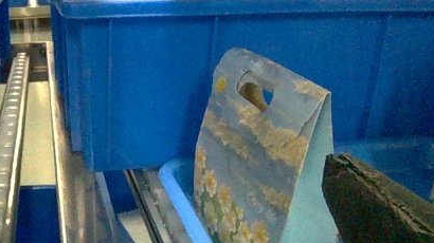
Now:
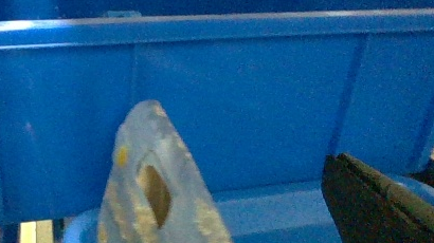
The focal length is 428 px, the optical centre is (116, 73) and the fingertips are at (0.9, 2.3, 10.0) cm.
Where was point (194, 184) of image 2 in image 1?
[289, 75]
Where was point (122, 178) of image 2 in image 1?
[223, 98]
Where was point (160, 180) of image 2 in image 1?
[257, 88]
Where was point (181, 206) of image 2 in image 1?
[281, 88]
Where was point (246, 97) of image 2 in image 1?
[296, 64]
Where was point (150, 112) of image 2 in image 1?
[240, 52]
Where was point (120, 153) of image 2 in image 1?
[219, 83]
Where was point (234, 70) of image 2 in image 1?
[287, 40]
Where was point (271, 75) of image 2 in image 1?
[316, 45]
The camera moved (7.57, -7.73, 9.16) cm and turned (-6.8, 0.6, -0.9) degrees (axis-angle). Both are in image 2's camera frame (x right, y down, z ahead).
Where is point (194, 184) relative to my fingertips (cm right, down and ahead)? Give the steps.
In image 1: (289, 75)
Lens distortion: small
Corrected for the turn = (289, 75) rotated by (6.8, -0.6, 0.9) degrees = (285, 27)
Disparity in y = 27 - 184 = -157 px
Pixels from centre = 27 - 73 = -46 px
Depth = (focal length * move down - pixels from centre * move ahead) / disparity = (428 * (-7.73) - (-46) * 9.16) / (-157) = (-3308.44 - (-421.36)) / (-157) = -2887.08 / (-157) = 18.4 cm
Right of the camera = (x - centre x) * depth / focal length = (194 - 116) * 18.4 / 428 = 3.4 cm
Down from the camera = (y - centre y) * depth / focal length = (184 - 73) * 18.4 / 428 = 4.8 cm
Offset = (right, down, depth) - fingertips = (3.4, 4.8, 18.4) - (0.9, 2.3, 10.0) = (2.5, 2.5, 8.4) cm
Between the fingers? no
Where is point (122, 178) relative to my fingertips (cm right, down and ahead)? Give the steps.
In image 1: (223, 98)
Lens distortion: small
Corrected for the turn = (223, 98) rotated by (6.8, -0.6, 0.9) degrees = (218, 49)
Disparity in y = 49 - 178 = -129 px
Pixels from centre = 49 - 73 = -24 px
Depth = (focal length * move down - pixels from centre * move ahead) / disparity = (428 * (-7.73) - (-24) * 9.16) / (-129) = (-3308.44 - (-219.84)) / (-129) = -3088.6 / (-129) = 23.9 cm
Right of the camera = (x - centre x) * depth / focal length = (122 - 116) * 23.9 / 428 = 0.3 cm
Down from the camera = (y - centre y) * depth / focal length = (178 - 73) * 23.9 / 428 = 5.9 cm
Offset = (right, down, depth) - fingertips = (0.3, 5.9, 23.9) - (0.9, 2.3, 10.0) = (-0.6, 3.6, 13.9) cm
Between the fingers? no
